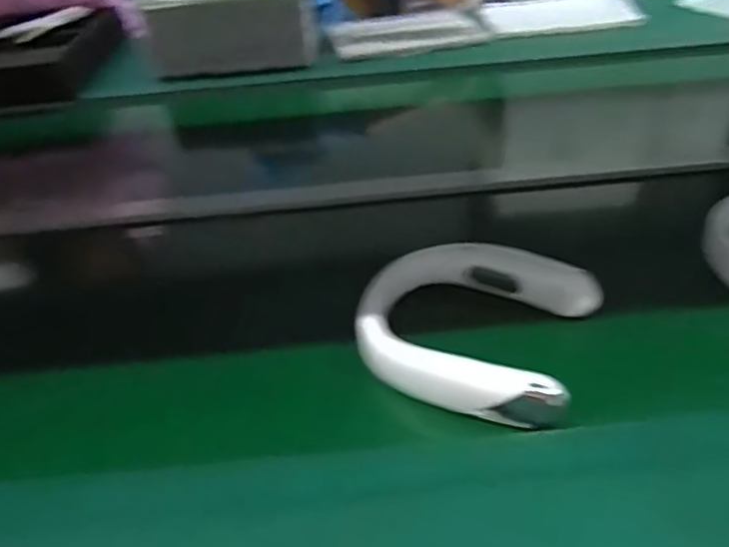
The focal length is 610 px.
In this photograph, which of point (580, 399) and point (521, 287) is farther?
point (521, 287)

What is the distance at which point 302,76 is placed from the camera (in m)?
1.29

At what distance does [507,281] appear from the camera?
0.62 metres

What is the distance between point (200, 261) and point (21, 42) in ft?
2.42

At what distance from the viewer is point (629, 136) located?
5.593 feet

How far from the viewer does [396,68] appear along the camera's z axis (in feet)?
4.27

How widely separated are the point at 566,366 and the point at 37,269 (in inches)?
55.36

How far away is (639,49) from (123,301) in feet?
4.75

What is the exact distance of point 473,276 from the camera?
0.62 metres

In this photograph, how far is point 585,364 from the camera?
54.7 cm

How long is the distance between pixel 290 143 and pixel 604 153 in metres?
0.94

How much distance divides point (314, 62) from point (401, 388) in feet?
3.01

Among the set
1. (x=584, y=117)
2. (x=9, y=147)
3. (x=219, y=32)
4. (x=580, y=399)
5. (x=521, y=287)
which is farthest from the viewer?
(x=584, y=117)

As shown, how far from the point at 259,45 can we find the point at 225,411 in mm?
856

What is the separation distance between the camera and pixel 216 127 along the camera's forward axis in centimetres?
132.0

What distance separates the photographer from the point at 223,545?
1.739 ft

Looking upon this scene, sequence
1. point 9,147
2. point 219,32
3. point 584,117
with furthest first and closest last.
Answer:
point 584,117, point 9,147, point 219,32

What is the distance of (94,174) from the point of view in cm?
146.7

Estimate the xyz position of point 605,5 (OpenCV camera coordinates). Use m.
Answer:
(0.544, -0.601, 1.390)

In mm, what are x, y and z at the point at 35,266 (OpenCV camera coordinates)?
(-819, -16, 1528)

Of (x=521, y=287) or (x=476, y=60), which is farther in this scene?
(x=476, y=60)

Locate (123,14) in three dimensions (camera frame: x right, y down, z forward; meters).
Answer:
(-0.602, -0.645, 1.554)

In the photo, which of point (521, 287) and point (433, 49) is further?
point (433, 49)
